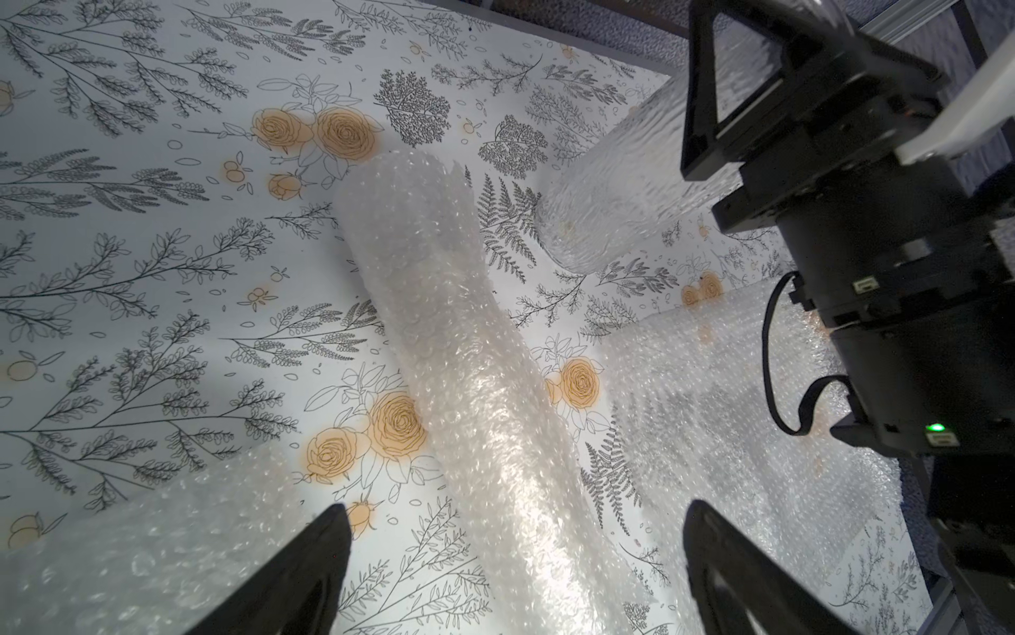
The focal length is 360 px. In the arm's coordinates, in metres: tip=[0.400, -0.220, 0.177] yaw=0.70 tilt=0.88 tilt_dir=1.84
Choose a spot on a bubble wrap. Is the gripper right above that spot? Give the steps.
Bubble wrap: pixel (562, 580)
Spot straight below the gripper: (402, 469)
Gap right in the image ≈ 0.076 m
Gap up in the image ≈ -0.050 m
Image right, in the arm's axes = (cos(yaw), sin(yaw)) = (cos(0.70), sin(0.70)) = (0.765, 0.644)
Image up, in the arm's axes = (-sin(yaw), cos(yaw)) = (-0.644, 0.765)
Move = gap right * image right + gap up * image up = 0.076 * (0.765, 0.644) + (-0.050) * (-0.644, 0.765) = (0.090, 0.011) m
New position = tip + move = (0.400, -0.220) + (0.090, 0.011) = (0.490, -0.209) m
Distance to move = sqrt(0.090^2 + 0.011^2) = 0.091 m
Lined up (within 0.02 m)? 0.091 >= 0.02, so no
